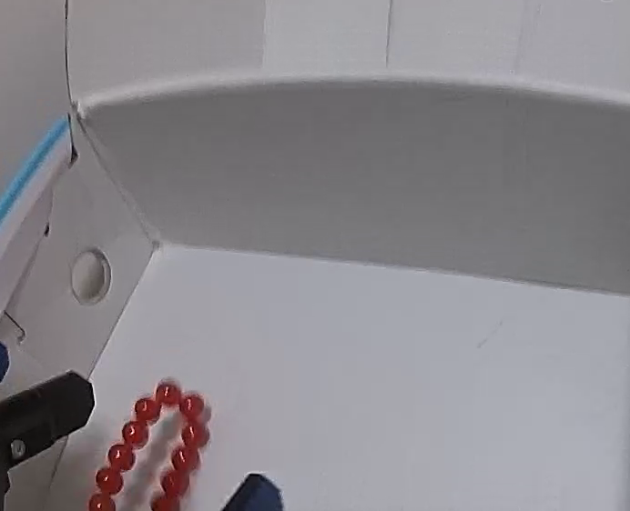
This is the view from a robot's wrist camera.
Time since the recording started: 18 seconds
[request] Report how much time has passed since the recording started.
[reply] 18 seconds
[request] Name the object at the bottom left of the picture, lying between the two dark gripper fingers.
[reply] A string of red beads
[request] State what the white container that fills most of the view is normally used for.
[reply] It is normally used for holding, storing or shipping things.
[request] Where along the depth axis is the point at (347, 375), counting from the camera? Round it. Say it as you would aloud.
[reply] Twenty-eight centimetres
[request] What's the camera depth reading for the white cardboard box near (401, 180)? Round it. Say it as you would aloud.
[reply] Twenty-six centimetres
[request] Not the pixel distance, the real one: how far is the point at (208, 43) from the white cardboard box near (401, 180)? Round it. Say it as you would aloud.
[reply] Twenty-four centimetres
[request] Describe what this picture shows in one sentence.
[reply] A string of round red beads lies on the floor of a white box, with dark gripper fingers visible at the lower edge of the view.
